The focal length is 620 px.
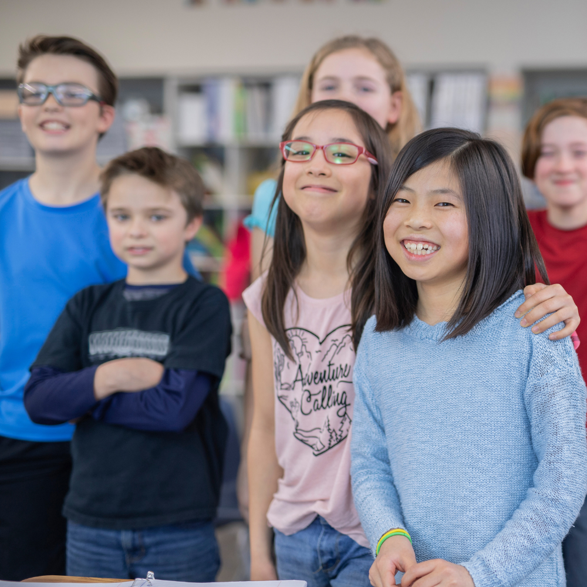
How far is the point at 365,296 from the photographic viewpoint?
4.06 feet

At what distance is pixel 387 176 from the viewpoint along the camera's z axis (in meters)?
1.29

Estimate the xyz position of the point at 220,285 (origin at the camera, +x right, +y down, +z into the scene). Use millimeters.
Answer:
(-495, -54, 4207)

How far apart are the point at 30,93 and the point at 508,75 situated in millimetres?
3096

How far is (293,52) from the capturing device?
4.11m

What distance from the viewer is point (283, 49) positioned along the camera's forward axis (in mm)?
4121

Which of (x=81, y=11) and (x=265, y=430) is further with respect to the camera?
(x=81, y=11)

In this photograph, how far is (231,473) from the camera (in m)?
2.46

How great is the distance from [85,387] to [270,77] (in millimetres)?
3295

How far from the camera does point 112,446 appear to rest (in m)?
1.37

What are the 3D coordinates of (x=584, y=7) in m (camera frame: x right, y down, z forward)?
(1.75, -1.71, 3.72)

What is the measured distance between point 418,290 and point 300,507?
1.64 ft

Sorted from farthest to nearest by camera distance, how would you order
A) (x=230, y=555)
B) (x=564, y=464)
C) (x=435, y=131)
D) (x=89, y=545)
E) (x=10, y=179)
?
(x=10, y=179) → (x=230, y=555) → (x=89, y=545) → (x=435, y=131) → (x=564, y=464)

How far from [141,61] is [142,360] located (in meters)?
3.45

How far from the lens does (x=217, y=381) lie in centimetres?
145

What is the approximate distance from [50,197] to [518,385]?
1.27m

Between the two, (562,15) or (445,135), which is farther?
(562,15)

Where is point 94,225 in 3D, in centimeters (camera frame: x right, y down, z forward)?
(-52, -18, 162)

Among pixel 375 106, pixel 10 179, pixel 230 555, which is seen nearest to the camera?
pixel 375 106

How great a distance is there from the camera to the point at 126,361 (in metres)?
1.35

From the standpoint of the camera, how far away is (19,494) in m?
1.48

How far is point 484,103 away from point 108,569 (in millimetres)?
3382

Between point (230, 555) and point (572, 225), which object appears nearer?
point (572, 225)
